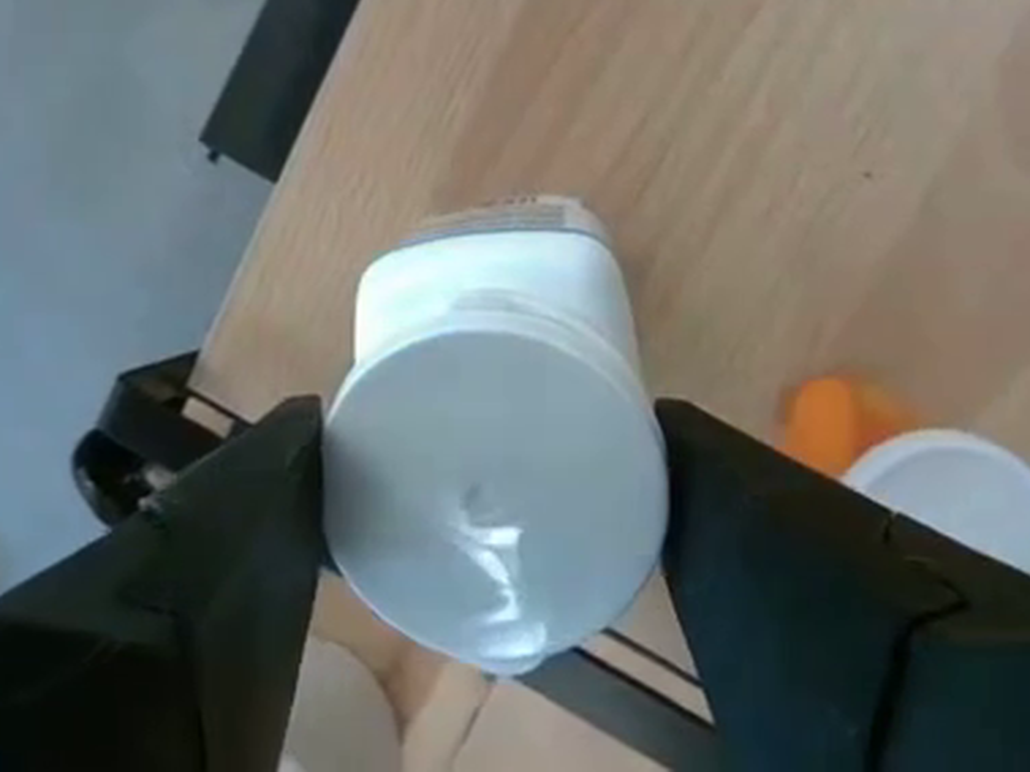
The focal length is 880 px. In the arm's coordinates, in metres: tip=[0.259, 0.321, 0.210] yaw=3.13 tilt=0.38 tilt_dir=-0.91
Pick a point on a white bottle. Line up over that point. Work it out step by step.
White bottle: pixel (495, 460)
Where the gripper would land: (503, 444)
Gap right in the image ~ 0.002 m
Gap up in the image ~ 0.002 m
Image right, in the arm's axes = (cos(yaw), sin(yaw)) = (cos(3.13), sin(3.13)) = (-1.000, 0.012)
Image up, in the arm's axes = (-sin(yaw), cos(yaw)) = (-0.012, -1.000)
Move = gap right * image right + gap up * image up = 0.002 * (-1.000, 0.012) + 0.002 * (-0.012, -1.000) = (-0.002, -0.002) m
Target = tip + move = (0.259, 0.321) + (-0.002, -0.002) = (0.257, 0.319) m
Length of the move = sqrt((-0.002)**2 + (-0.002)**2) = 0.003 m
Lined up already (within 0.02 m)? 0.003 < 0.02, so yes
